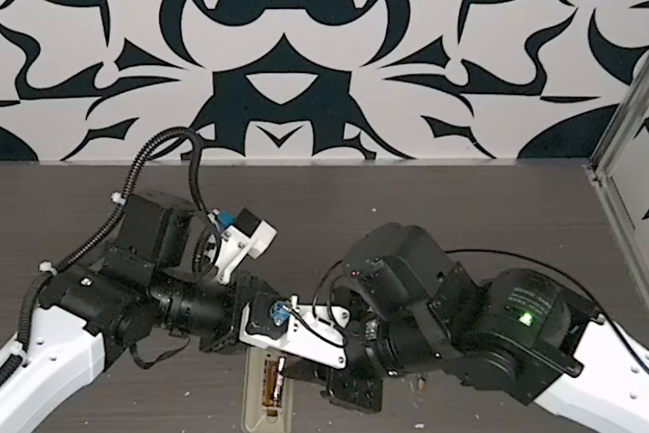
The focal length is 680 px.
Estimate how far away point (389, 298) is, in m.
0.51
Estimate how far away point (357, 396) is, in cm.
58.8
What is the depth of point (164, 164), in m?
1.27
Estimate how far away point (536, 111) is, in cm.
119.6
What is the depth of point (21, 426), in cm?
49.9
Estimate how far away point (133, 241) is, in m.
0.61
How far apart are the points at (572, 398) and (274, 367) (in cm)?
29.9
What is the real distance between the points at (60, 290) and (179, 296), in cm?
12.3
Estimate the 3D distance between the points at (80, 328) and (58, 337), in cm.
2.0
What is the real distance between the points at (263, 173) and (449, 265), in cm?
75.7
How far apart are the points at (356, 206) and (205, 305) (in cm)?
57.3
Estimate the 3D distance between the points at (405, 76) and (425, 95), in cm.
5.6
